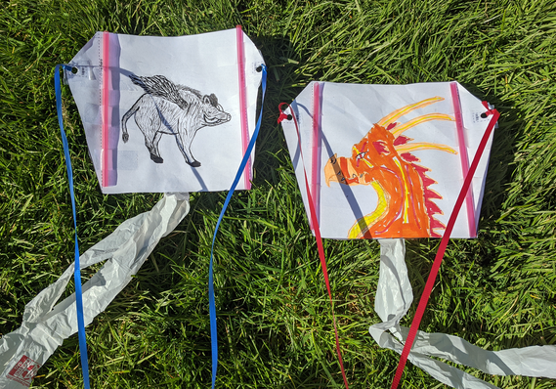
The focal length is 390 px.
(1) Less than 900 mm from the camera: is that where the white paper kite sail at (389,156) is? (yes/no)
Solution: yes
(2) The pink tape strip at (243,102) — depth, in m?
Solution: 0.526 m
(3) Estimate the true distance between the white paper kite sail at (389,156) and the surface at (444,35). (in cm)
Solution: 20.1 cm
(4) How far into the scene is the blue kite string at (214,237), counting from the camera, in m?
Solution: 0.498 m
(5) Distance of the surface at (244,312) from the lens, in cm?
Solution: 53.0 cm
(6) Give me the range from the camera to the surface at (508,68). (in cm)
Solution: 55.3 cm
